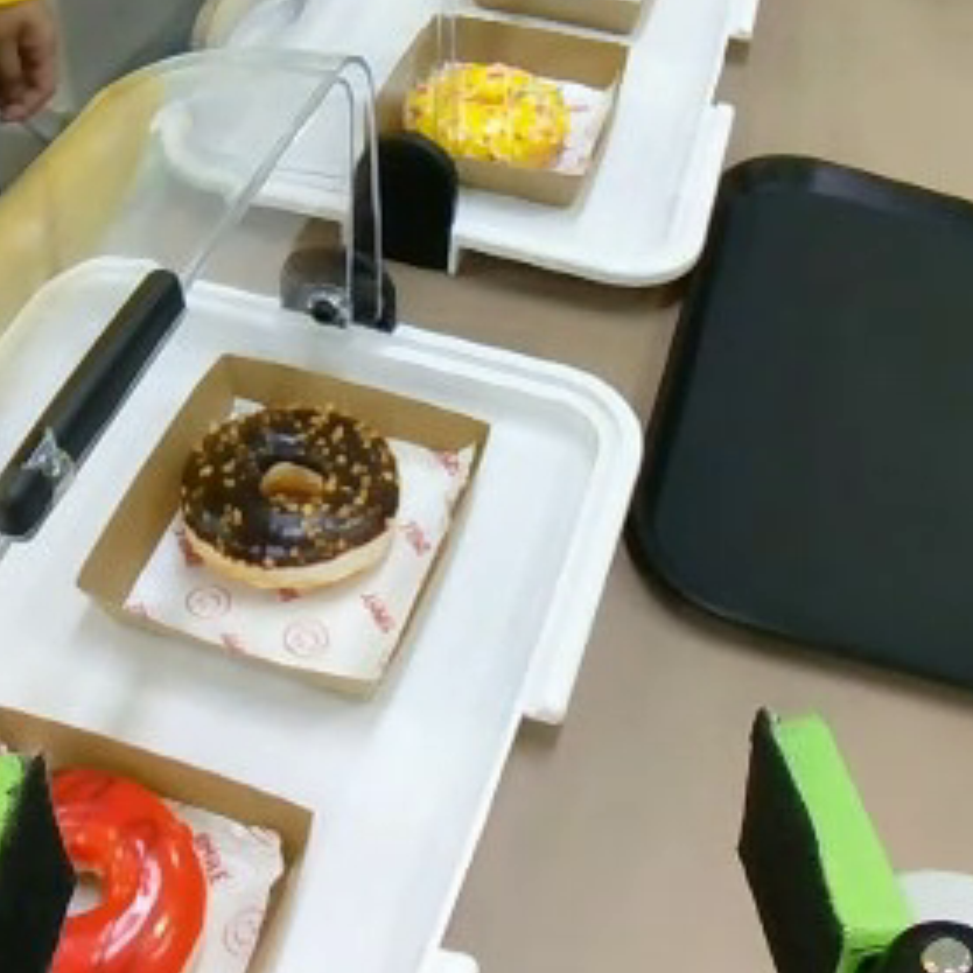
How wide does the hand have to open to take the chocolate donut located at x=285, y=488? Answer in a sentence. A grasp on the chocolate donut located at x=285, y=488 requires a jaw opening of about 8.9 centimetres.
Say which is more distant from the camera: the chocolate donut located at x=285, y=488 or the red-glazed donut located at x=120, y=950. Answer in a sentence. Seen from the camera, of the chocolate donut located at x=285, y=488 and the red-glazed donut located at x=120, y=950 the further one is the chocolate donut.
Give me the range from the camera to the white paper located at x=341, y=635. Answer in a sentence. The scene depth at the white paper located at x=341, y=635 is 50.4 centimetres.
